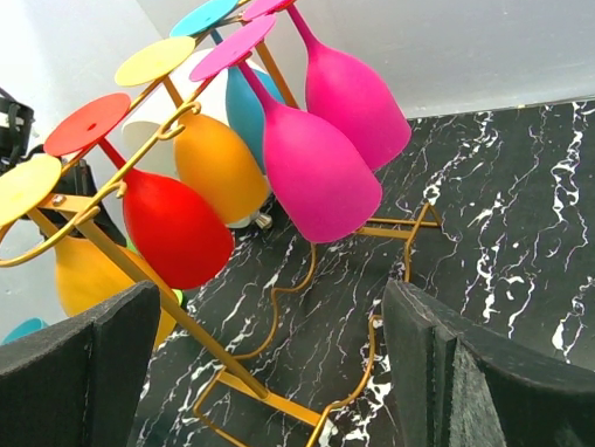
**What is the distance between the spot at pixel (36, 66) and the spot at pixel (108, 173), measured point to point, in millimetres?**
The distance is about 218 mm.

**From the camera's point of view, is the spot at pixel (376, 16) or the spot at pixel (312, 200) farther away?**
The more distant is the spot at pixel (376, 16).

**How do the spot at pixel (540, 145) and the spot at pixel (385, 25) compare, which is closer to the camera?**
It's the spot at pixel (540, 145).

